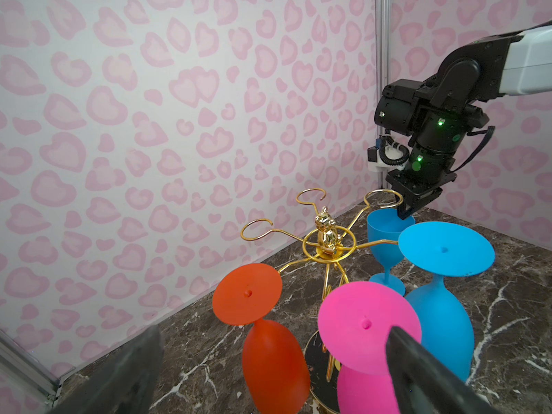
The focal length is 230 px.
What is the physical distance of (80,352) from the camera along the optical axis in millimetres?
597

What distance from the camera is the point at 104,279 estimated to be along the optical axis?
0.573m

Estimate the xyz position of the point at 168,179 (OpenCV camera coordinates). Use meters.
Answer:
(-0.271, -0.063, 0.579)

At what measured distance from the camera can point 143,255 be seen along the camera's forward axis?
1.973 ft

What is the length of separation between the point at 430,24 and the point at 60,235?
1045 millimetres

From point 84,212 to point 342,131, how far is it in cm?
75.6

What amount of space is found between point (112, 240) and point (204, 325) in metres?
0.300

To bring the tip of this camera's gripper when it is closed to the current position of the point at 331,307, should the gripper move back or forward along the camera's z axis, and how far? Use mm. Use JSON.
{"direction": "forward", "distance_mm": 113}

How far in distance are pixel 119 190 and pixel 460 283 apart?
2.649 feet

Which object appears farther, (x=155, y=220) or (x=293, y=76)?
(x=293, y=76)

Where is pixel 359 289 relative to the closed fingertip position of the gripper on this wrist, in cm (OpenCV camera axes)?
(7.7, 2.0, 11.7)

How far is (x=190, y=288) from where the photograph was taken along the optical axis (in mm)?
694

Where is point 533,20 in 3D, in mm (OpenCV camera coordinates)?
(534, -363, 488)

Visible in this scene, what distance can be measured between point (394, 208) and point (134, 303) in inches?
27.15

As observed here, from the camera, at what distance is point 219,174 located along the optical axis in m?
0.639

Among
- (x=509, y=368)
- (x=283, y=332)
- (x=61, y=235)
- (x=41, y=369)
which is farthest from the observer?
(x=41, y=369)

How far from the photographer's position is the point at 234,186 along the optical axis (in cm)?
66.9

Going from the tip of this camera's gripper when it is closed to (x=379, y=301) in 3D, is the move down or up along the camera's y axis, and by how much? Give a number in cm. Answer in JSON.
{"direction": "down", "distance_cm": 2.5}

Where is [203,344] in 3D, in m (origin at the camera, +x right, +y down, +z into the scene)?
(-0.173, 0.307, 0.553)

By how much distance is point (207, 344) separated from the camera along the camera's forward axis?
0.548 meters

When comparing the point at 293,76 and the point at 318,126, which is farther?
the point at 318,126

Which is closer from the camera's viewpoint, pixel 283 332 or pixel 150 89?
pixel 283 332

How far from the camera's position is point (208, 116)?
58.4cm

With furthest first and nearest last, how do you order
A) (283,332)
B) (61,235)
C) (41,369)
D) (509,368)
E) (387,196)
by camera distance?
(387,196) → (41,369) → (61,235) → (509,368) → (283,332)

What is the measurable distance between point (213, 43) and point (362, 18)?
0.469 metres

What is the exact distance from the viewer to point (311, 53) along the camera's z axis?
664 millimetres

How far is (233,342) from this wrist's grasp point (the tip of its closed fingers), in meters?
0.518
